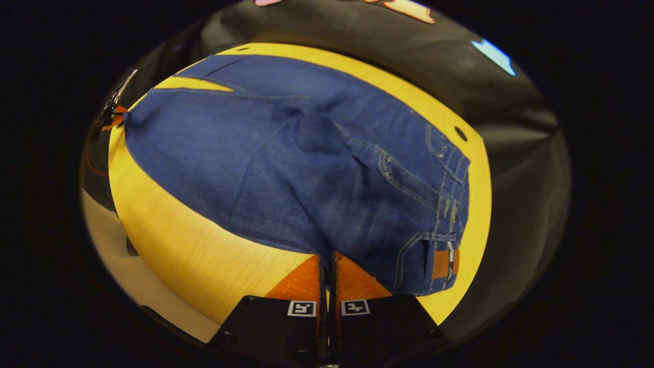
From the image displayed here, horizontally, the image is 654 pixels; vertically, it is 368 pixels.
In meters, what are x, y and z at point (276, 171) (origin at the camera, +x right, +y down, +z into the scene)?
(-0.053, -0.018, 0.162)

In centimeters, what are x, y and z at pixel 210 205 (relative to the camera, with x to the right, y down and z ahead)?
(-12.2, 2.1, 13.9)

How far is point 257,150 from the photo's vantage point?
0.166m

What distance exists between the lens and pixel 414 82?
1.214ft

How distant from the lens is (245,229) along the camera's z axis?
137 millimetres

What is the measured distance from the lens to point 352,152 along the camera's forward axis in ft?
0.616

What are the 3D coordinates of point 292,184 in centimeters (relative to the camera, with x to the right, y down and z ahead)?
(-3.6, -0.4, 16.1)

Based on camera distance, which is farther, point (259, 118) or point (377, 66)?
point (377, 66)

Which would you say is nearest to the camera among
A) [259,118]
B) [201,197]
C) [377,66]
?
[201,197]

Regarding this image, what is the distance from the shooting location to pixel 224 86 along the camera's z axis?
0.670 ft

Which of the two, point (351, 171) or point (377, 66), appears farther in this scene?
point (377, 66)

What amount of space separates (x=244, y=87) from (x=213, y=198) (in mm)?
214

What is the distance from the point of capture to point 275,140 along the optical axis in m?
0.173

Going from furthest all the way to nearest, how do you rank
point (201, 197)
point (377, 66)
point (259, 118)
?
point (377, 66), point (259, 118), point (201, 197)

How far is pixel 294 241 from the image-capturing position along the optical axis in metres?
0.141

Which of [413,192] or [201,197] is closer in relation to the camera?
[201,197]

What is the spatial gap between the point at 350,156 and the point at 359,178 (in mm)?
32

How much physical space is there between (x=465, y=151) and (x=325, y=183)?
15.46 inches

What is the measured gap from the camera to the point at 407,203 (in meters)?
0.177

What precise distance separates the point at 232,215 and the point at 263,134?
10.9 centimetres

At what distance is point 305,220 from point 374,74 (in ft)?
1.537

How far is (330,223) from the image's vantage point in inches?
6.05
